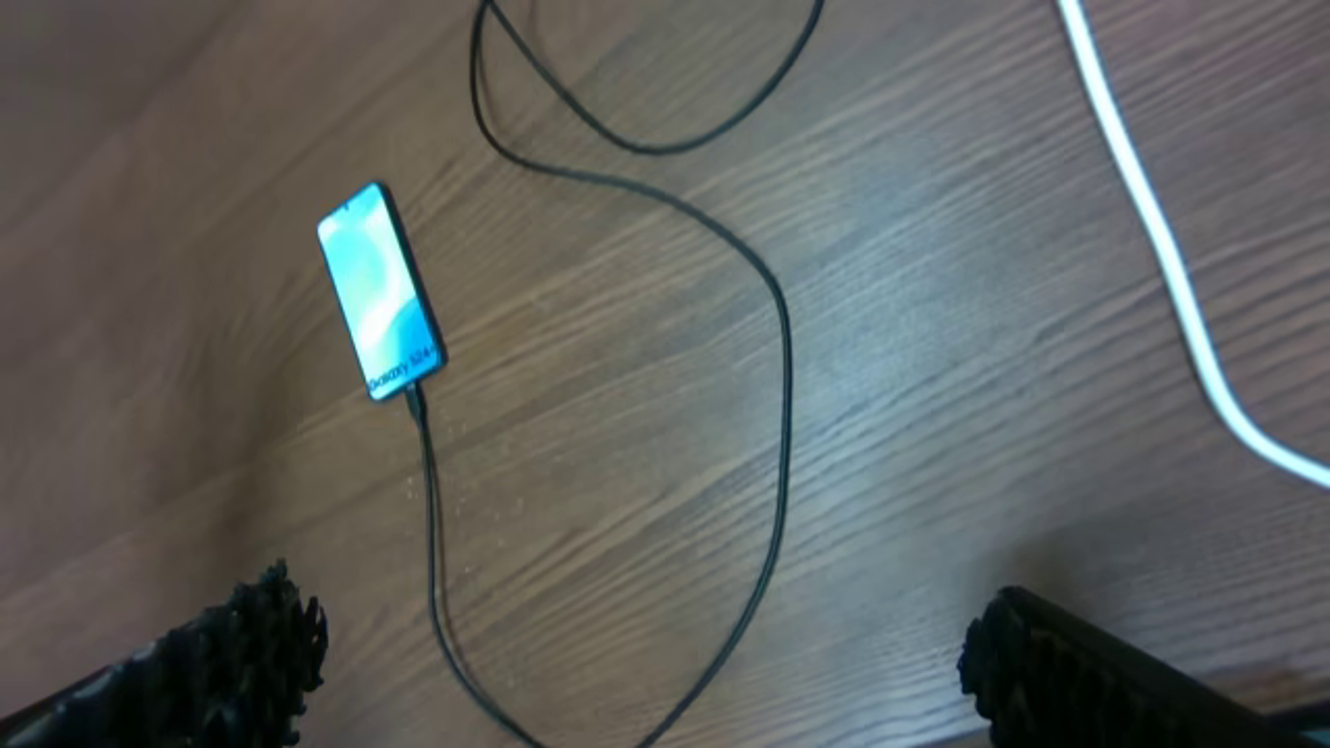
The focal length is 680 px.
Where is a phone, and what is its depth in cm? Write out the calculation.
Position in the image: (362, 237)
Edge pixels: (349, 199), (410, 383)
Apparent size = √((410 - 349)² + (383 - 199)²) = 194 px
Real size ≈ 15.5 cm
Depth = focal length × real size / apparent size = 680 × 15.5 / 194 = 54.3 cm
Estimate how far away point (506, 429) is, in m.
0.477
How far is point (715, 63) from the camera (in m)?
0.421
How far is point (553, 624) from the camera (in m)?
0.459
